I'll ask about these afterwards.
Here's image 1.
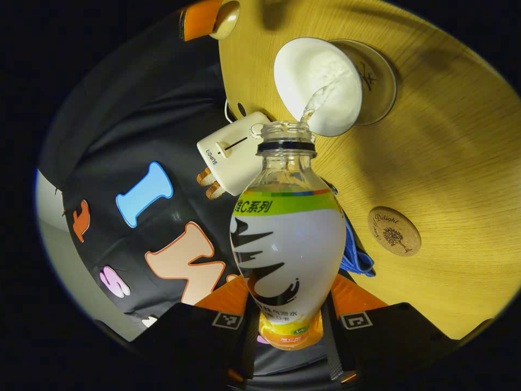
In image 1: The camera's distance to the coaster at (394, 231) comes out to 19.0 cm.
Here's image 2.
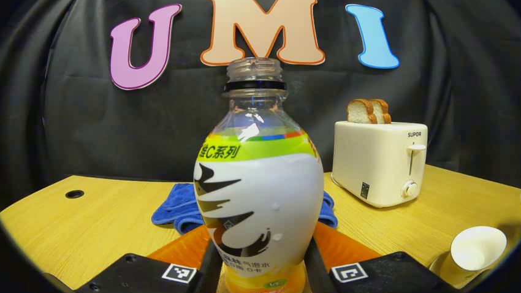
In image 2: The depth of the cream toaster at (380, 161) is 30.0 cm.
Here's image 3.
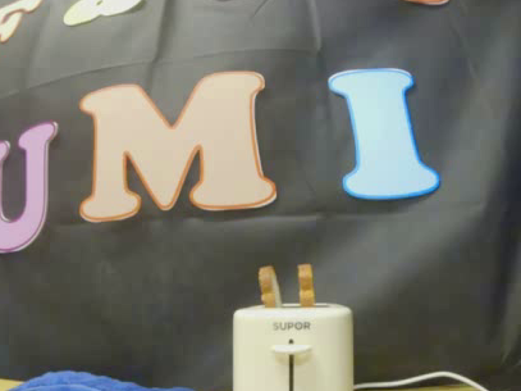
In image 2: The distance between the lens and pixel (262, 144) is 8.1 cm.
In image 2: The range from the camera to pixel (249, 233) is 8.2 cm.
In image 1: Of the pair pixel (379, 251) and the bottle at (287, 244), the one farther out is pixel (379, 251).
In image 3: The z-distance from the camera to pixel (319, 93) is 79.3 cm.
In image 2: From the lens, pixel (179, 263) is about 7.7 cm away.
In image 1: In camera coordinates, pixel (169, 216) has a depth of 57.4 cm.
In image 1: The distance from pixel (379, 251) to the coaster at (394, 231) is 10.5 cm.
